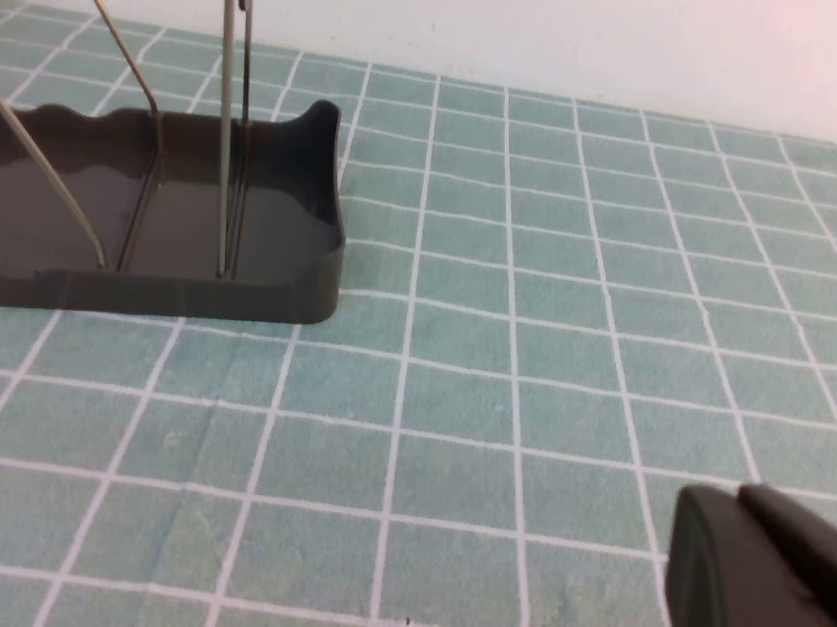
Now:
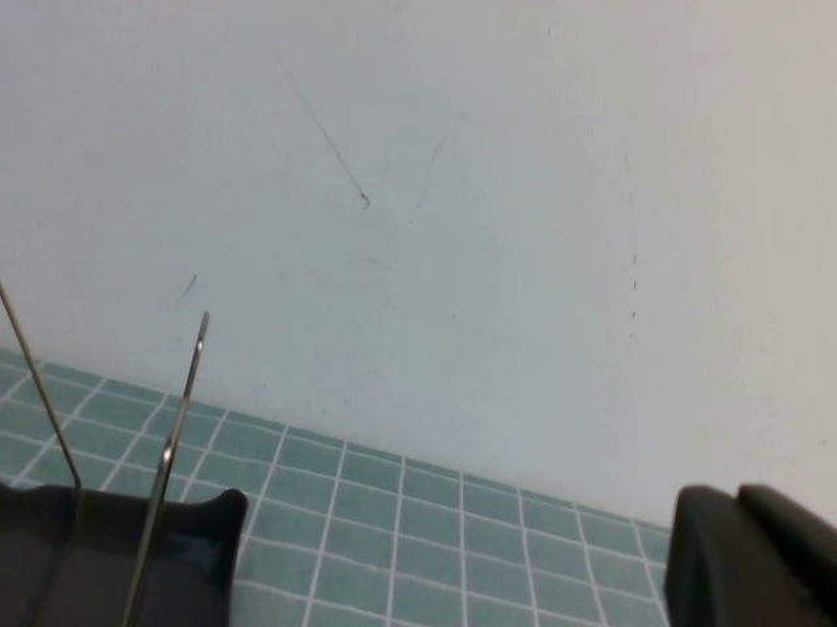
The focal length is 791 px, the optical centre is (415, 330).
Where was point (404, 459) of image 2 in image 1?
[507, 88]
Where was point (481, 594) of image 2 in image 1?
[608, 204]
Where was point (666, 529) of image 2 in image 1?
[814, 139]
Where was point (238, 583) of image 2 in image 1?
[343, 198]
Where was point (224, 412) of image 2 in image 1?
[299, 52]
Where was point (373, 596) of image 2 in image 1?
[489, 208]
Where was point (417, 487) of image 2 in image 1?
[525, 115]
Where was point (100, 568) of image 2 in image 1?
[194, 189]
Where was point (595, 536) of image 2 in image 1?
[733, 146]
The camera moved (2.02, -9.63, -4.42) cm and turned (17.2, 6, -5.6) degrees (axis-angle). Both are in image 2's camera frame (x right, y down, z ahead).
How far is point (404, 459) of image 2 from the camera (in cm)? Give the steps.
Same point in image 1: (507, 88)
Lens distortion: small
Corrected for the turn = (507, 88) rotated by (-17.2, -6, 5.6) degrees = (432, 339)
Shift in y = 339 - 459 = -120 px
Pixels from centre = 339 - 330 = 9 px
Depth = (focal length × move down - pixels from centre × move ahead) / shift = (791 × (-9.63) - 9 × (-4.42)) / (-120) = (-7617.33 - (-39.78)) / (-120) = -7577.55 / (-120) = 63.1 cm
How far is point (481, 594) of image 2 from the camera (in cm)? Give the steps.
Same point in image 1: (608, 204)
Lens distortion: small
Corrected for the turn = (608, 204) rotated by (-17.2, -6, 5.6) degrees = (521, 458)
Shift in y = 458 - 594 = -136 px
Pixels from centre = 458 - 330 = 128 px
Depth = (focal length × move down - pixels from centre × move ahead) / shift = (791 × (-9.63) - 128 × (-4.42)) / (-136) = (-7617.33 - (-565.76)) / (-136) = -7051.57 / (-136) = 51.8 cm
